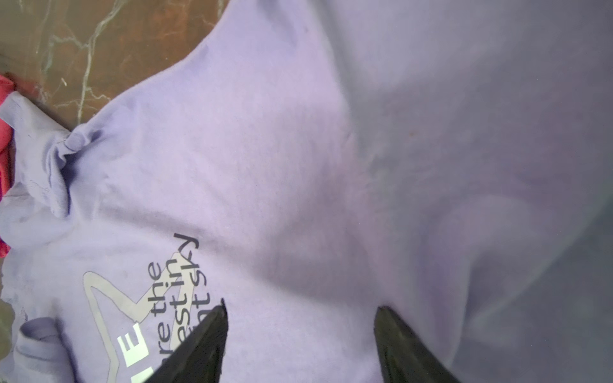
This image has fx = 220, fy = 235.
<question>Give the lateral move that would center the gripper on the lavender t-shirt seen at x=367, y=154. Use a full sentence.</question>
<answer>For the fingers to line up with the lavender t-shirt seen at x=367, y=154, the hand should shift 32 mm to the right.</answer>
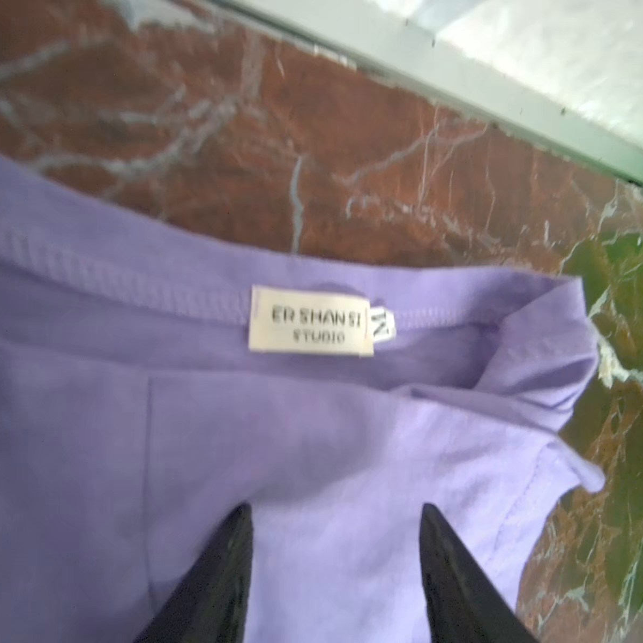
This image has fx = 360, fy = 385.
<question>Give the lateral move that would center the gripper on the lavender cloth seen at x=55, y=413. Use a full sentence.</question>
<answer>For the fingers to line up with the lavender cloth seen at x=55, y=413, the hand should shift 60 mm to the left.</answer>
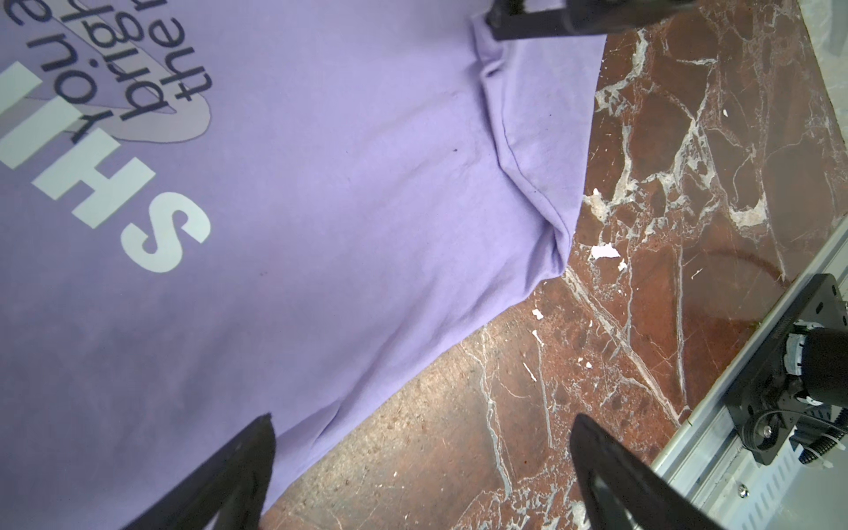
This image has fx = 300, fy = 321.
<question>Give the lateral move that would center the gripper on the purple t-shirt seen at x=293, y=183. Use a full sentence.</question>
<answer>For the fingers to line up with the purple t-shirt seen at x=293, y=183, the hand should shift 65 mm to the left.</answer>
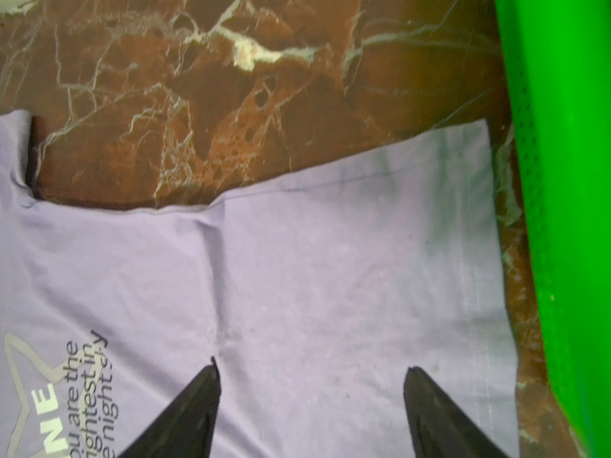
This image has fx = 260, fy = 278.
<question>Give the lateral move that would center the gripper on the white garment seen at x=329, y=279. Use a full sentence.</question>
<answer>For the fingers to line up with the white garment seen at x=329, y=279, the hand should shift 15 mm to the right.</answer>
